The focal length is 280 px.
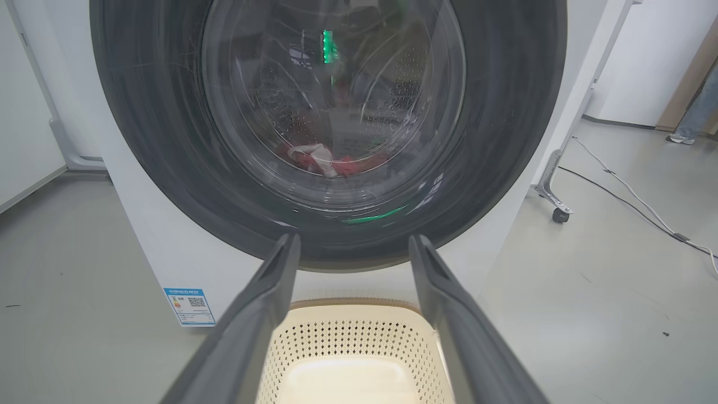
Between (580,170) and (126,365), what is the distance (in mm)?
1984

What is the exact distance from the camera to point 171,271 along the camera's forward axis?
41.7 centimetres

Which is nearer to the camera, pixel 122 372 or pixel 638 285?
pixel 122 372

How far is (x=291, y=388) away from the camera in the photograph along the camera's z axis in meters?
0.450

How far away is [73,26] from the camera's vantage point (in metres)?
0.234

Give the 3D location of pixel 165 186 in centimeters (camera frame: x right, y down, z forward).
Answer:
(-22.2, -3.7, 30.4)

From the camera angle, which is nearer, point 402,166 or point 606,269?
point 402,166

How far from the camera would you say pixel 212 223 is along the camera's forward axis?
0.335m

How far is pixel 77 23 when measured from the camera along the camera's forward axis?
233 mm

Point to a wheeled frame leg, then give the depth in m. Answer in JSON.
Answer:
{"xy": [552, 197], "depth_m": 1.036}

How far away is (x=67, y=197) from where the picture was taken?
84.8 cm

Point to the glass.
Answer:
(331, 113)

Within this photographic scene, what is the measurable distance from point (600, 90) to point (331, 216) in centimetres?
307.2

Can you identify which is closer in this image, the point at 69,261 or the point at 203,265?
the point at 203,265

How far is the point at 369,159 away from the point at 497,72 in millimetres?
198

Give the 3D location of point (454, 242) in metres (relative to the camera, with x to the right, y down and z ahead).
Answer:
(0.151, 0.038, 0.430)

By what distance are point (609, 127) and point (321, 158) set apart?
10.568 ft

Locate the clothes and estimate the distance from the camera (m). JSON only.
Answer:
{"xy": [327, 159], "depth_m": 0.425}

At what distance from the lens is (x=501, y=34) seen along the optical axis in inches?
9.93

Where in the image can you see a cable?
(638,199)

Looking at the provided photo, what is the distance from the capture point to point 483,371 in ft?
0.177
